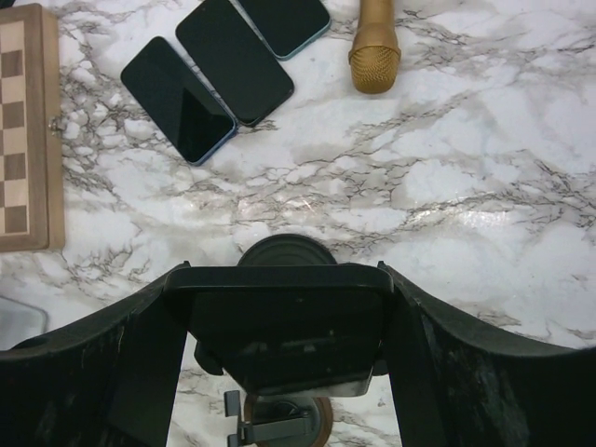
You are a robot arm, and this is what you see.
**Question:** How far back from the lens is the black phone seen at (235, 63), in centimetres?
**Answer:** 39 cm

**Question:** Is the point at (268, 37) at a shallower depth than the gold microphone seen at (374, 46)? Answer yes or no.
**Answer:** no

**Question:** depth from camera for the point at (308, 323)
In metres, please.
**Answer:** 0.12 m

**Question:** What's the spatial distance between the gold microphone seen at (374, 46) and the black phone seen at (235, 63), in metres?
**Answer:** 0.15 m

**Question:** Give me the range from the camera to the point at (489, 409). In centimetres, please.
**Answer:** 6 cm

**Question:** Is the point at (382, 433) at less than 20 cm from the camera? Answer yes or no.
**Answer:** no

